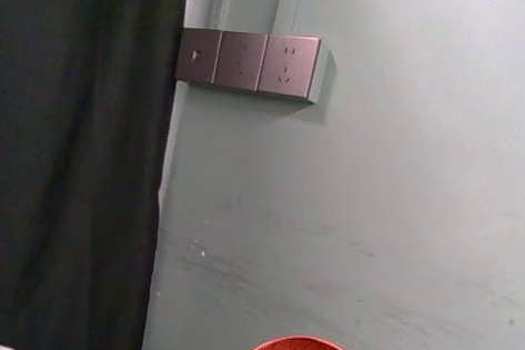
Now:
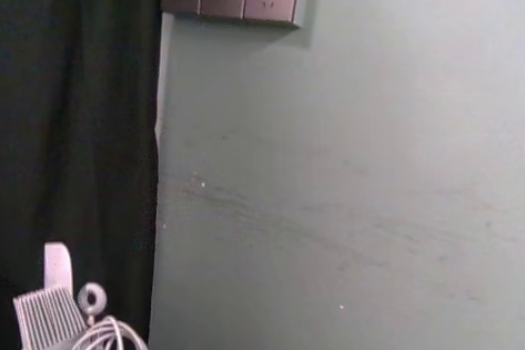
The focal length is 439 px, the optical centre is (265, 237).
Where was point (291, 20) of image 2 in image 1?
[306, 96]
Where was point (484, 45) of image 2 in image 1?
[506, 134]
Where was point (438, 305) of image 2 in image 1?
out of view
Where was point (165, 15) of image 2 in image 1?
[180, 82]
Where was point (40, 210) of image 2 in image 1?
[27, 270]
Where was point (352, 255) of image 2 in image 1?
[358, 343]
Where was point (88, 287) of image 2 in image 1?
out of view
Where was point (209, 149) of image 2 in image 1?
[212, 218]
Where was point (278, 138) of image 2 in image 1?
[285, 212]
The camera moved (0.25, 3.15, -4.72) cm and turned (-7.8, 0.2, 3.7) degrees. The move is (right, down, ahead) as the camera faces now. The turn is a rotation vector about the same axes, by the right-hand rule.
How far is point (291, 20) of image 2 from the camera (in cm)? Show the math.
Match in image 1: (306, 96)
Lens distortion: small
With the camera's turn undone = (306, 96) rotated by (7.8, -0.2, -3.7) degrees = (295, 24)
Disparity in x = 295 - 291 = 4 px, too small to triangulate
Depth by eye ≈ 65.0 cm
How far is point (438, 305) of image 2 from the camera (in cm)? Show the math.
Match in image 1: out of view, so can't triangulate
Depth by eye ≈ 67.4 cm
